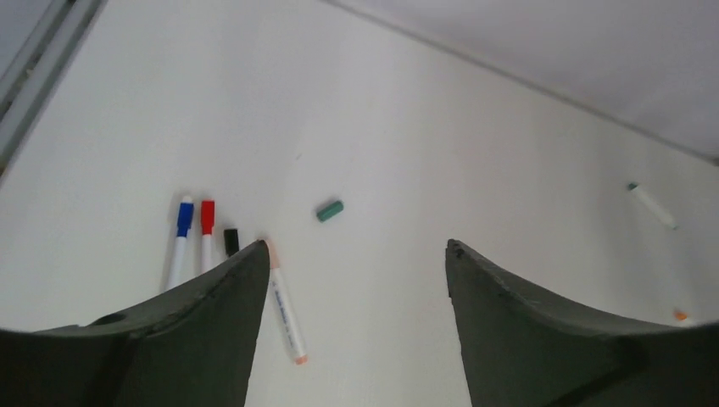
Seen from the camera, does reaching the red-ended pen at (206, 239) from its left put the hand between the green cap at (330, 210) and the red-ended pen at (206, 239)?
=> no
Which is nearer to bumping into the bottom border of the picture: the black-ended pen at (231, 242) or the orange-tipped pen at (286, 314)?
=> the orange-tipped pen
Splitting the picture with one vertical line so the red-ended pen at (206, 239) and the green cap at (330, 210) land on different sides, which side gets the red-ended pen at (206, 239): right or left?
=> left
